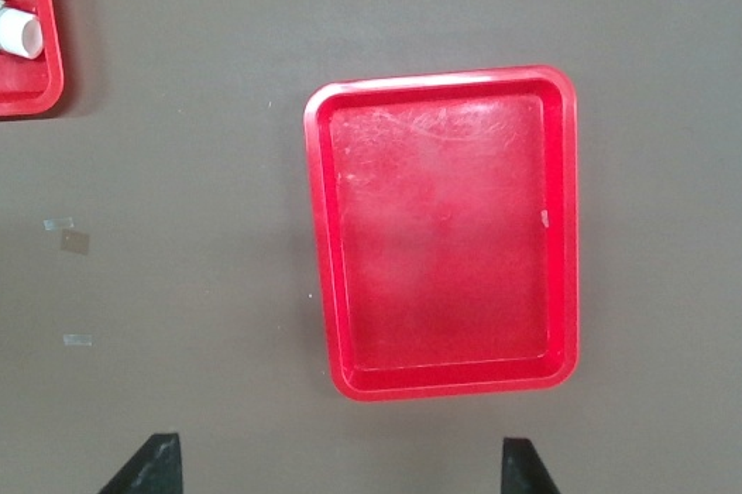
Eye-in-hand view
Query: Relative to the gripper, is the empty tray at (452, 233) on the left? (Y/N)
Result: N
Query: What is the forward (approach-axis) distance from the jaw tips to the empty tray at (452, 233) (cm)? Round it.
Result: 42 centimetres
